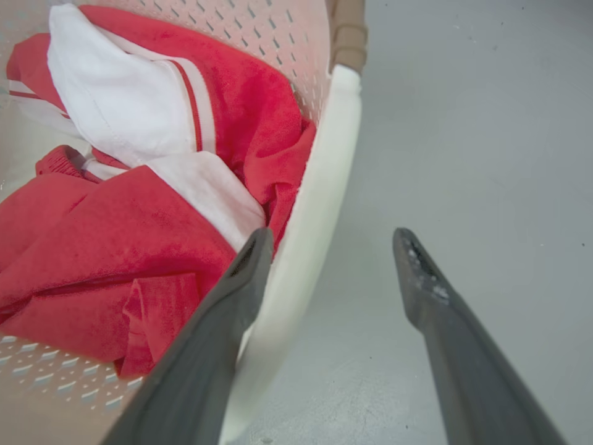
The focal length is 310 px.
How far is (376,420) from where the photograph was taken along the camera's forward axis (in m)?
0.25

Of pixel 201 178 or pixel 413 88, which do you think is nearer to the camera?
pixel 201 178

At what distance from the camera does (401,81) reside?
25.3 centimetres

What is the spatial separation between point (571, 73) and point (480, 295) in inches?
8.33

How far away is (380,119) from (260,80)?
0.11 m

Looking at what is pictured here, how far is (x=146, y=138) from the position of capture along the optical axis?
21.2cm

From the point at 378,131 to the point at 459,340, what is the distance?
0.708 ft

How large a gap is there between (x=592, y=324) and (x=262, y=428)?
0.973 ft

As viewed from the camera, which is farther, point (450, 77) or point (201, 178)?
point (450, 77)

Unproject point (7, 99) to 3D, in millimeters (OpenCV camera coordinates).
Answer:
(-232, -98, 255)

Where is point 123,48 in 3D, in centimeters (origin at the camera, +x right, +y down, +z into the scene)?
(-11.7, -11.8, 21.4)

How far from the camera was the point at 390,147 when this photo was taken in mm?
253

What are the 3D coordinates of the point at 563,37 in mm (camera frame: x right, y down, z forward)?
(236, -165, 238)

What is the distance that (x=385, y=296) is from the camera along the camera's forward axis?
25.2cm

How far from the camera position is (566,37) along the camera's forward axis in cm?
23.8

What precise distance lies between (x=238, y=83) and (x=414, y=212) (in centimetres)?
16.8

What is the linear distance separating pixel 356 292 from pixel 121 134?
8.21 inches

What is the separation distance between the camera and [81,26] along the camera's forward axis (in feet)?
0.68

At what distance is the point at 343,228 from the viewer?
0.837ft

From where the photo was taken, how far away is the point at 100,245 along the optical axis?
0.18m

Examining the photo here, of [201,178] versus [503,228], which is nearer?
[201,178]
